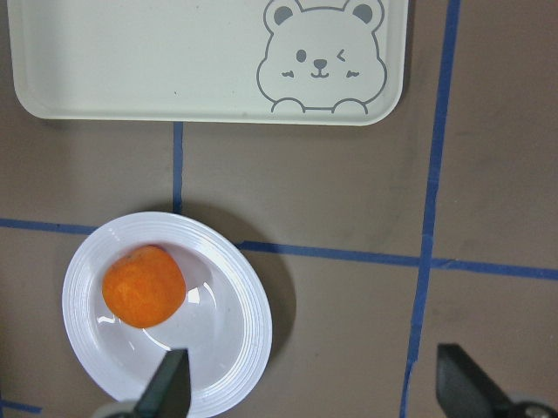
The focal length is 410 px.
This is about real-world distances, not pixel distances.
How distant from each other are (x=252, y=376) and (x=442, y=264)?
213 millimetres

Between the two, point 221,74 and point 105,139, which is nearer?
point 221,74

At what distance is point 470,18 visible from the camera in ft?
1.096

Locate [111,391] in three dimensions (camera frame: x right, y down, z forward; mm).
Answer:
(-181, 195, 432)

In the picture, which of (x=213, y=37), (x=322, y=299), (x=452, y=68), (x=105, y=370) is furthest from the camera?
(x=105, y=370)

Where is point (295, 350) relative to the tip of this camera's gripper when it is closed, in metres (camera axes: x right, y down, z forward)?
(0.003, 0.088, 0.258)

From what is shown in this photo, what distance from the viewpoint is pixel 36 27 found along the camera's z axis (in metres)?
0.401

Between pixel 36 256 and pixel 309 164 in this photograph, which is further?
pixel 36 256

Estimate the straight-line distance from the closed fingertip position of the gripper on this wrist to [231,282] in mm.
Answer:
237

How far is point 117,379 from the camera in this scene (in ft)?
1.417

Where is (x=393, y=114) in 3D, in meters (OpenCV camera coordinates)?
(0.100, -0.084, 0.358)

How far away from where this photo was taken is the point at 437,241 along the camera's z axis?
37.2cm

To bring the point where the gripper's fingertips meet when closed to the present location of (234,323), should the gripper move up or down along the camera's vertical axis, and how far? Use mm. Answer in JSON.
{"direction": "down", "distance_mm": 58}

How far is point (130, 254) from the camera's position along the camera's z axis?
15.31 inches

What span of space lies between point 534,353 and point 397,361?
0.125 metres

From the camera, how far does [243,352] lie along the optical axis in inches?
15.89

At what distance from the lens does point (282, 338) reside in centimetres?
41.8

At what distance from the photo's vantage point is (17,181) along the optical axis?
440mm

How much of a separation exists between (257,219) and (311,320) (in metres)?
0.116

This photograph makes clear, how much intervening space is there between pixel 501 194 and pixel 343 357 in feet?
0.707

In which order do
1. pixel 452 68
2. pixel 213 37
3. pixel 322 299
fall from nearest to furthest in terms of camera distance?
pixel 452 68, pixel 213 37, pixel 322 299

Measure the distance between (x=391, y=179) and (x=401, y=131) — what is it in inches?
1.74

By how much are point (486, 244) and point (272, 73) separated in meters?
0.247

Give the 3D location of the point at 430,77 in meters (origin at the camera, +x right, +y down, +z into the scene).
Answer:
(0.128, -0.113, 0.348)

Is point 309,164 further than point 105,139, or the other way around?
point 105,139

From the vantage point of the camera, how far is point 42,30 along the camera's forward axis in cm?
40.0

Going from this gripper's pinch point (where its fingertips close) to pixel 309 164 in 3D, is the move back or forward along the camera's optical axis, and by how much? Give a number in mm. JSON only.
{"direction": "forward", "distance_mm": 220}
